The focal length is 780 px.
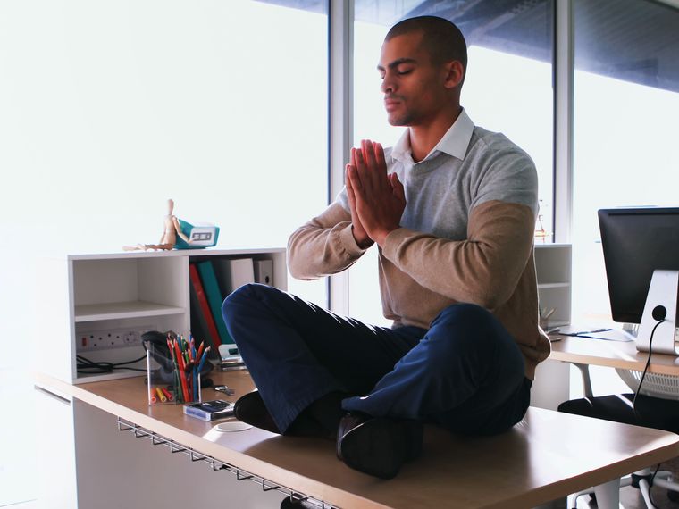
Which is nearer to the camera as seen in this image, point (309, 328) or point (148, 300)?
point (309, 328)

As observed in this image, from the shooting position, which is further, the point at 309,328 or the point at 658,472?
the point at 658,472

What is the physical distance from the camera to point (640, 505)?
3157 millimetres

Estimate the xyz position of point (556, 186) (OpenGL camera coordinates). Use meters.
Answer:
(1.39, 0.44, -4.94)

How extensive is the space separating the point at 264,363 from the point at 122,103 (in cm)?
205

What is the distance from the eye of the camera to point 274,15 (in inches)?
142

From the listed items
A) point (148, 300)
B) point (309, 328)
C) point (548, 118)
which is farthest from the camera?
point (548, 118)

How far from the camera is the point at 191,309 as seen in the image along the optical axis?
2.59m

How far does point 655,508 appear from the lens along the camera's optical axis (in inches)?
120

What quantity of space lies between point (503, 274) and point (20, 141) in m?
2.16

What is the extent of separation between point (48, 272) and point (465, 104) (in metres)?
2.68

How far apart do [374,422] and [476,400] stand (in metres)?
0.23

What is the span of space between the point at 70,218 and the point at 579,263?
3.19 metres

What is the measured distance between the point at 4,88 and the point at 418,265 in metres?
2.07

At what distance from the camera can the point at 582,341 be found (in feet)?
9.50

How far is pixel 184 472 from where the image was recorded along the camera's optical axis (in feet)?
8.25

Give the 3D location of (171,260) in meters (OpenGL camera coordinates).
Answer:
(-0.54, -0.02, -2.54)

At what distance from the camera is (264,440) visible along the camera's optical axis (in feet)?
4.97

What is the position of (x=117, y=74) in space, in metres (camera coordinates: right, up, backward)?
(-0.88, 0.72, -3.18)

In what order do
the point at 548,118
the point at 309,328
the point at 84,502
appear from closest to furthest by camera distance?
the point at 309,328
the point at 84,502
the point at 548,118

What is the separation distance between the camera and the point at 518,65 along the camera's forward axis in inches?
184

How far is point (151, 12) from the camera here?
10.8ft

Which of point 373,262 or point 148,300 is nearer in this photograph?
point 148,300
